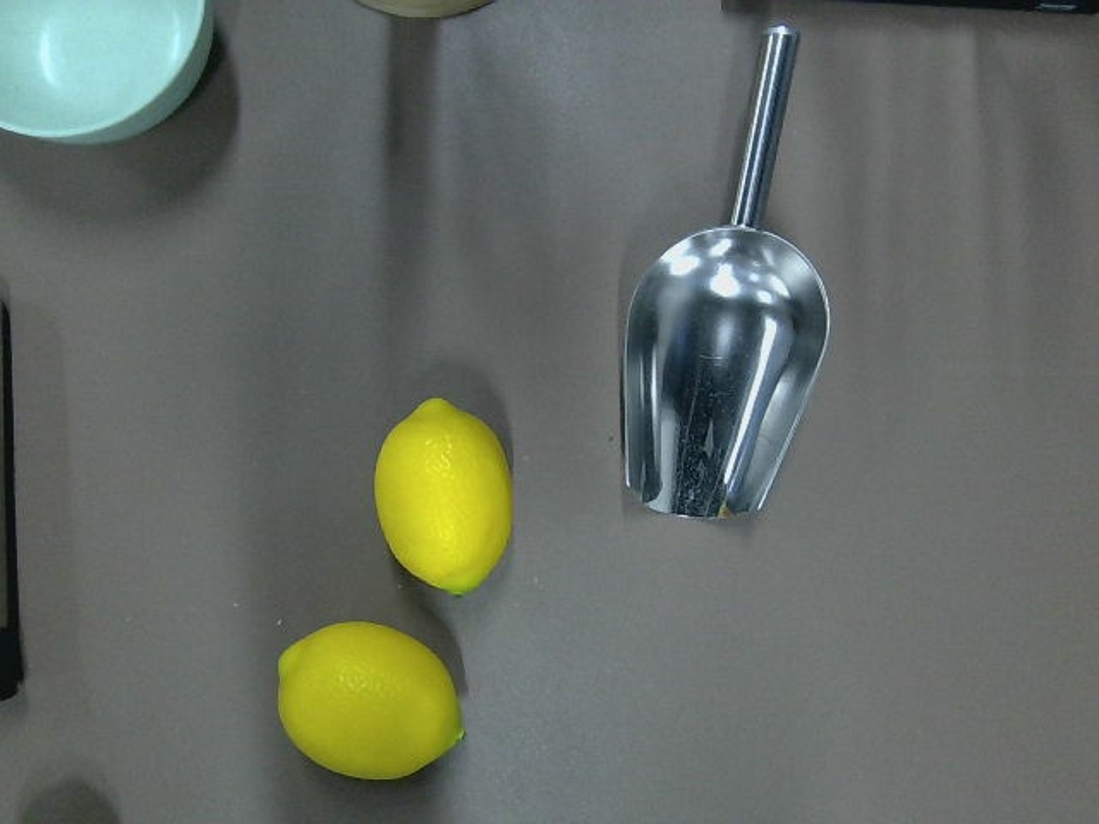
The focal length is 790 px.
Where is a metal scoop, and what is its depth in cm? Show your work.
Pixel: (727, 325)
Opposite edges: (667, 251), (826, 300)
Span in pixels = √((826 - 667)² + (300 - 251)²) = 166 px
Actual span ≈ 8.0 cm
Depth = focal length × actual span / span in pixels = 790 × 8.0 / 166 = 38.1 cm
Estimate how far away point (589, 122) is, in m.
0.419
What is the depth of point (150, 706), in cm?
40.9
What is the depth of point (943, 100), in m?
0.424
